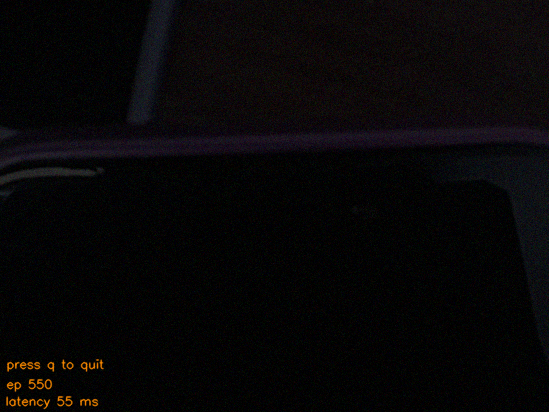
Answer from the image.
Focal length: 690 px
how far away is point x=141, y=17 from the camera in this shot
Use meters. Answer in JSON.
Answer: {"value_m": 0.230}
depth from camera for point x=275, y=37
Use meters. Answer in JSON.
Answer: {"value_m": 0.242}
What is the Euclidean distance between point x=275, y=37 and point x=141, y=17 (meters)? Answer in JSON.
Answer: {"value_m": 0.049}
